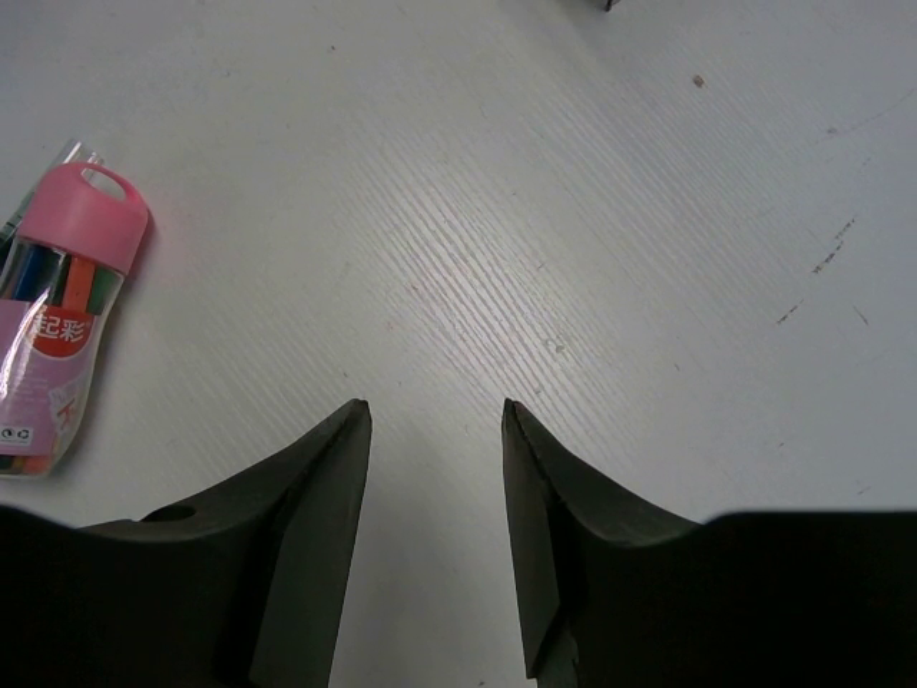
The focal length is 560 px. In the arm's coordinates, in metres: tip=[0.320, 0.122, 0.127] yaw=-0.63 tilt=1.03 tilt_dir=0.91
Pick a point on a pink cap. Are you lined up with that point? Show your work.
Pink cap: pixel (75, 218)
Where the gripper would land, going straight down: (433, 423)
Gap right in the picture ≈ -0.150 m
Gap up in the picture ≈ 0.084 m
Picture right, in the arm's axes = (cos(yaw), sin(yaw)) = (cos(-0.63), sin(-0.63)) = (0.808, -0.589)
Picture up, in the arm's axes = (-sin(yaw), cos(yaw)) = (0.589, 0.808)
Move = gap right · picture right + gap up · picture up = -0.150 · (0.808, -0.589) + 0.084 · (0.589, 0.808) = (-0.072, 0.156) m
Goal = tip + move = (0.320, 0.122) + (-0.072, 0.156) = (0.248, 0.278) m
Length of the move = √((-0.072)² + 0.156²) = 0.172 m
Lined up (within 0.02 m)? 0.172 ≥ 0.02, so no
